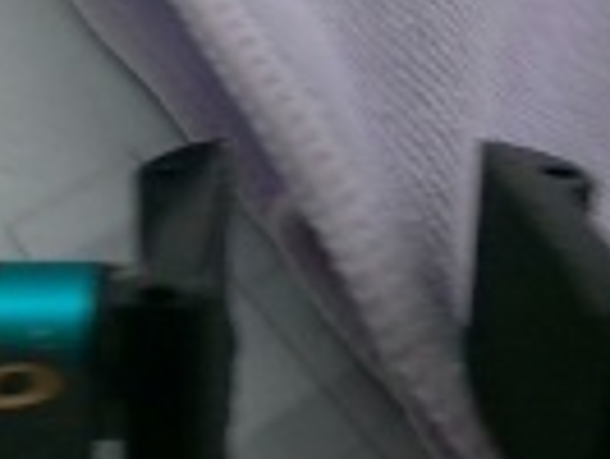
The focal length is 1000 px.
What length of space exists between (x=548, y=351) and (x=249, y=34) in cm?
4.4

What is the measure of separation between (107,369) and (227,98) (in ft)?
0.151

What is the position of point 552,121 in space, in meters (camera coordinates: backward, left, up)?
(-0.127, -0.031, 0.014)

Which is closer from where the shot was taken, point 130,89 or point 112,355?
point 112,355

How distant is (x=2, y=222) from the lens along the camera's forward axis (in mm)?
123

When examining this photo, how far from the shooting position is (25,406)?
0.220ft

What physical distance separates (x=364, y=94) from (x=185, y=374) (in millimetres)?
46

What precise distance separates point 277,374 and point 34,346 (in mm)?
49

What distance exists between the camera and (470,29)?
0.115 meters

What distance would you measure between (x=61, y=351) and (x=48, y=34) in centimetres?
7.5

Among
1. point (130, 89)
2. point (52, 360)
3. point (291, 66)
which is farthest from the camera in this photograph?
point (130, 89)

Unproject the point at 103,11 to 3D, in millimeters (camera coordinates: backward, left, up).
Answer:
(-132, 27, 29)

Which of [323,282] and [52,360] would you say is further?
[323,282]

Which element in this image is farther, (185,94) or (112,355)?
(185,94)

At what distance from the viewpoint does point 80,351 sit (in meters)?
0.076

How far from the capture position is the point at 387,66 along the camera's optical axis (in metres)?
0.111

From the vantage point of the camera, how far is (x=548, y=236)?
82 millimetres

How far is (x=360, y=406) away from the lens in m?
0.120

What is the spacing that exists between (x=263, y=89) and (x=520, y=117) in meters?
0.040

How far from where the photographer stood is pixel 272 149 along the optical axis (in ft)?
0.325

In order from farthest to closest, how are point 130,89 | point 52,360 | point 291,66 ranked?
point 130,89, point 291,66, point 52,360

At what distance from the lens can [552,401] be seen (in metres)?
0.082

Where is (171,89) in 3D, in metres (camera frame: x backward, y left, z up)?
(-0.124, 0.017, 0.018)
